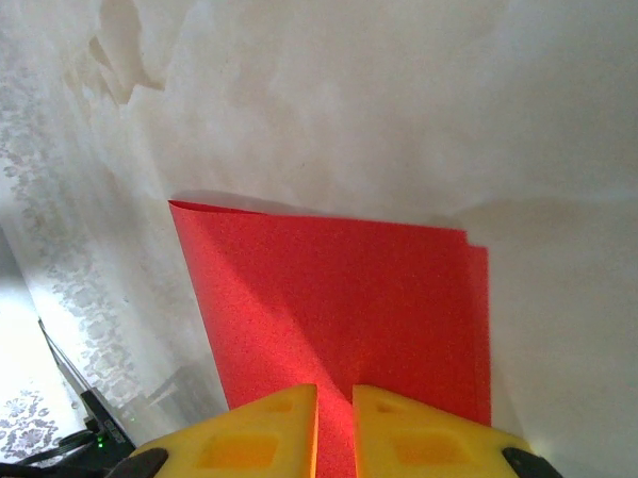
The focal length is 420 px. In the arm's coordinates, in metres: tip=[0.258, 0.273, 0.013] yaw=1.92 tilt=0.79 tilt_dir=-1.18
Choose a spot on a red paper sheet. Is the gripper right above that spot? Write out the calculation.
Red paper sheet: pixel (337, 303)
Going straight down, the gripper lands at: (345, 399)
Gap right in the picture: about -0.002 m
Gap up in the picture: about 0.025 m
Picture right, in the arm's axes = (cos(yaw), sin(yaw)) = (cos(1.92), sin(1.92)) = (-0.342, 0.940)
Picture up, in the arm's axes = (-sin(yaw), cos(yaw)) = (-0.940, -0.342)
Move = gap right * picture right + gap up * picture up = -0.002 * (-0.342, 0.940) + 0.025 * (-0.940, -0.342) = (-0.023, -0.010) m
Target = tip + move = (0.258, 0.273) + (-0.023, -0.010) = (0.235, 0.263) m
Length of the move = sqrt((-0.023)^2 + (-0.010)^2) = 0.025 m
Lined up (within 0.02 m)? 0.025 >= 0.02, so no
